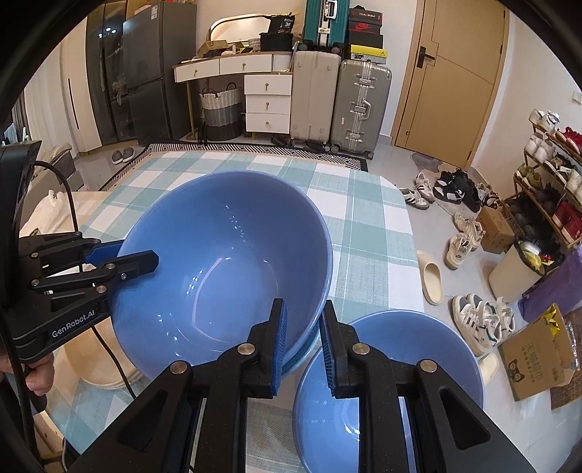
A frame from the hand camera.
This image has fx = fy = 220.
<question>How far is the spot at pixel (298, 118) from where the picture was taken?</question>
<answer>Roughly 133.7 cm from the viewpoint.</answer>
<question>Find the distance between the spot at pixel (358, 194) and the spot at pixel (211, 378).</question>
<answer>That's roughly 39.8 cm.</answer>
<question>How far from the camera would you say the spot at pixel (211, 378) is?</question>
<answer>Close to 6.3 cm.</answer>
<question>Estimate depth: the spot at pixel (434, 223).</question>
<answer>Estimated at 105.6 cm.</answer>
<question>Between the spot at pixel (123, 162) and the spot at pixel (358, 194), which is at greater depth?</question>
<answer>It's the spot at pixel (123, 162).</answer>
<question>Check which of the spot at pixel (371, 258) and the spot at pixel (236, 373) is farther from the camera.</question>
<answer>It would be the spot at pixel (371, 258).</answer>
<question>Straight-line distance, the spot at pixel (371, 258) to the spot at pixel (434, 223)?</question>
<answer>Roughly 99.0 cm.</answer>
